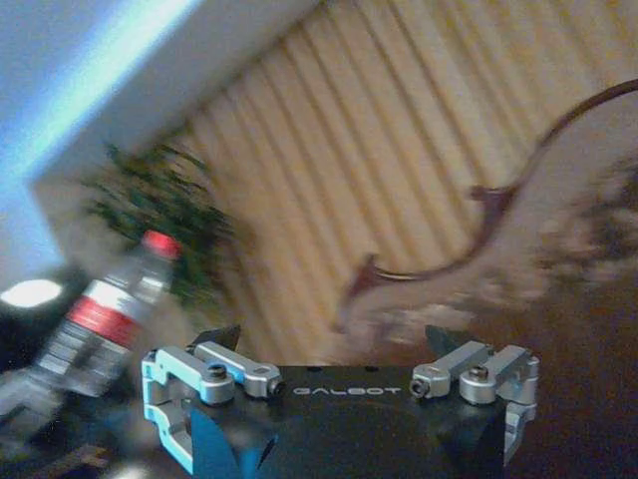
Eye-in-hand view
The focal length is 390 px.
distance from camera to the leafy plant at (159, 214): 7 feet
far object the point at (296, 152) vs the point at (376, 33): The point at (296, 152)
the point at (213, 189) or the point at (407, 202) farther away: The point at (213, 189)
nearer to lens (the point at (411, 135) / the point at (41, 266)): The point at (411, 135)
the point at (332, 215) depth from viewpoint: 8 feet
